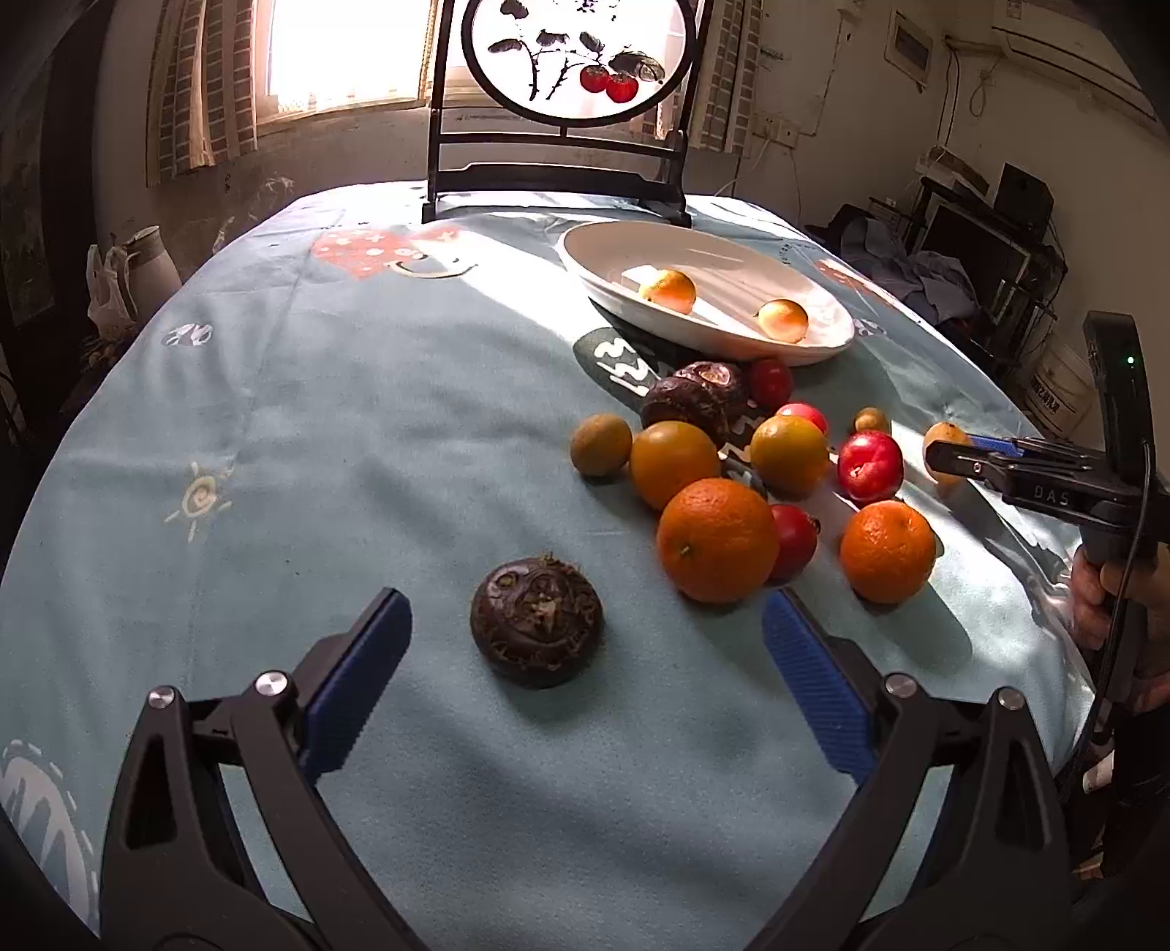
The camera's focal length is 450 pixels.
Q1. Reading the image from its right edge, does the dark wrinkled passion fruit @ column 534, row 612 come later than the large orange @ column 716, row 529?
A1. Yes

Q2. In the camera's view, which way would the large orange @ column 716, row 529 need to slide to line up with the dark wrinkled passion fruit @ column 534, row 612: right or left?
A2. Left

